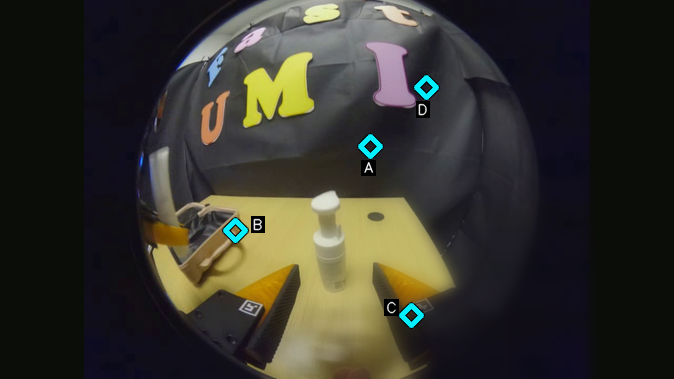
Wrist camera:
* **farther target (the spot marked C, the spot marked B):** the spot marked B
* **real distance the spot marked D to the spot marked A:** 38.7 centimeters
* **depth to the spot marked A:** 61.3 centimeters
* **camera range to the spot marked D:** 45.8 centimeters
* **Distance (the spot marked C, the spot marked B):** 48.9 centimeters
